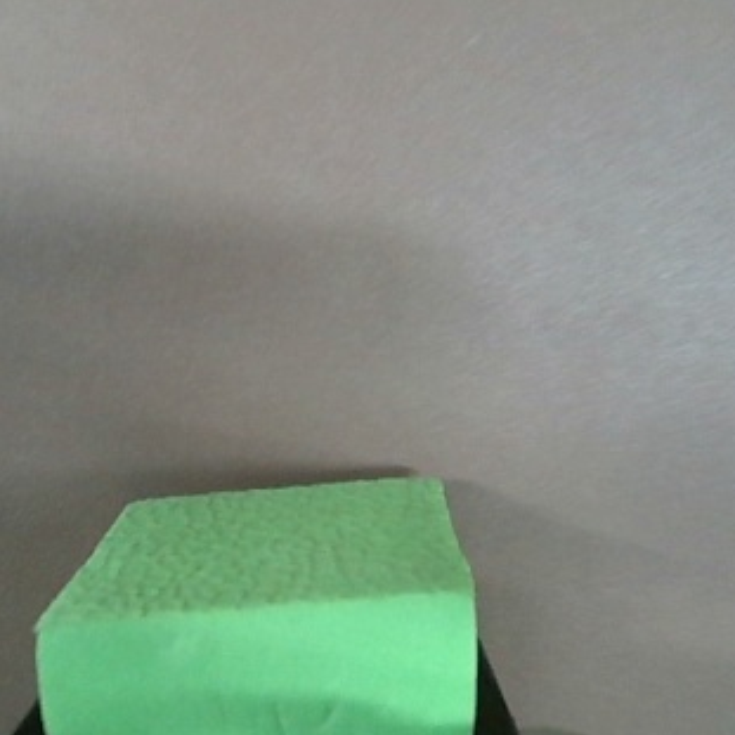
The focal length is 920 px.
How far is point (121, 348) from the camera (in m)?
0.18
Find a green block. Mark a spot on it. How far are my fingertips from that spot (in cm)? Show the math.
Where the fingertips would meet: at (281, 674), depth ~ 16.4 cm
Green block: at (258, 655), depth ~ 11.7 cm
Forward = object depth - fingertip depth = 11.7 - 16.4 = -4.7 cm
Right of the fingertips ~ 0.0 cm
Down from the fingertips ~ -2.0 cm
Total distance = sqrt(forward**2 + right**2 + down**2) = sqrt((-4.7)**2 + 0.0**2 + (-2.0)**2) = 5.1 cm
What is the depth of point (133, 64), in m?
0.17
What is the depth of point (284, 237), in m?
0.17
